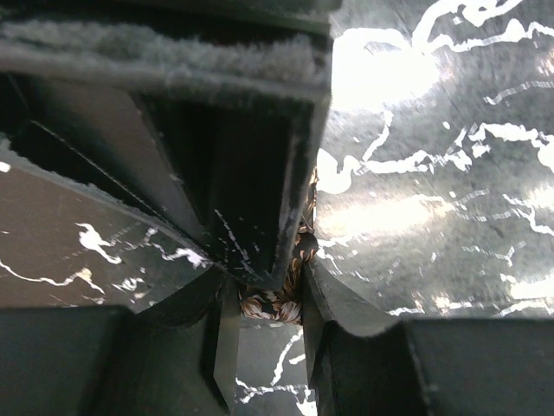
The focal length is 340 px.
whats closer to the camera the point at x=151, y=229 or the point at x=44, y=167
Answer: point at x=44, y=167
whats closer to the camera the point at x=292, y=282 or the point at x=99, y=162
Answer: point at x=99, y=162
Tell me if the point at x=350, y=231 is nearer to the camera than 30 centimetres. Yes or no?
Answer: yes
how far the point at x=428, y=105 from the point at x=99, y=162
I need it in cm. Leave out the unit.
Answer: 12.8
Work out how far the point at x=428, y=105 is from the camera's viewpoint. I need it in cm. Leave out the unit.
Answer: 14.2
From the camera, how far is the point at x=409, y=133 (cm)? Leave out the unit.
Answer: 14.5
